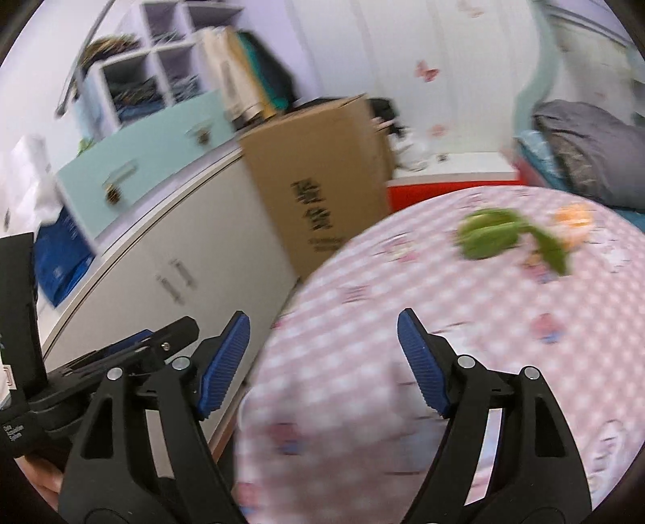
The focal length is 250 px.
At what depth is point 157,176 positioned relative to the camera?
0.66 metres

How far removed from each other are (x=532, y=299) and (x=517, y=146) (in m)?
1.38

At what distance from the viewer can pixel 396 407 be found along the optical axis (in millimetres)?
144

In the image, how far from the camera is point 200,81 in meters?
0.81

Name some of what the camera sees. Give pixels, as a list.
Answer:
- orange scrap (575, 218)

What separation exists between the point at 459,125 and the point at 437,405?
4.815 feet

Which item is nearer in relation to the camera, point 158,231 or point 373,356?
point 373,356

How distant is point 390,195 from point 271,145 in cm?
64.6

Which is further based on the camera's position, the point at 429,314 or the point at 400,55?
the point at 400,55

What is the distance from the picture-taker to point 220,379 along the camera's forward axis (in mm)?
75

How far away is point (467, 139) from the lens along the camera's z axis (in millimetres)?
1144

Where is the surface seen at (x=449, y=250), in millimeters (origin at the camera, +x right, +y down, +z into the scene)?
(138, 3, 249)

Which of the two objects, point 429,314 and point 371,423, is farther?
point 429,314

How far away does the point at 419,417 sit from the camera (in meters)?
0.13

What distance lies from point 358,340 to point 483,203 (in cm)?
25.7

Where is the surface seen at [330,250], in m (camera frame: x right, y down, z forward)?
(0.027, 0.010, 1.049)

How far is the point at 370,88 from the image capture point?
45.32 inches

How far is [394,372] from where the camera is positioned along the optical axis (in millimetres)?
168
